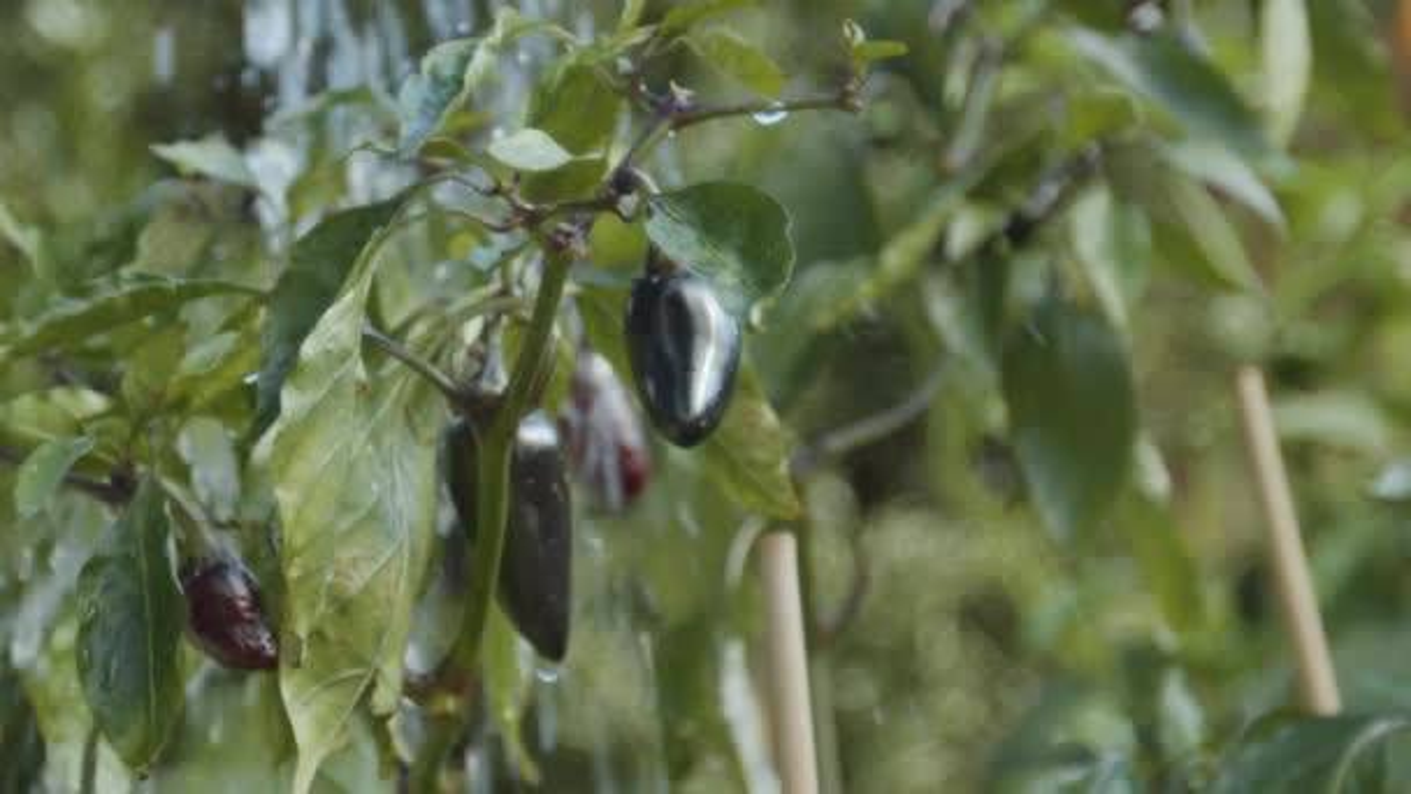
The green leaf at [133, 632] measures 1in across.
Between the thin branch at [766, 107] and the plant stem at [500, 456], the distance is 4in.
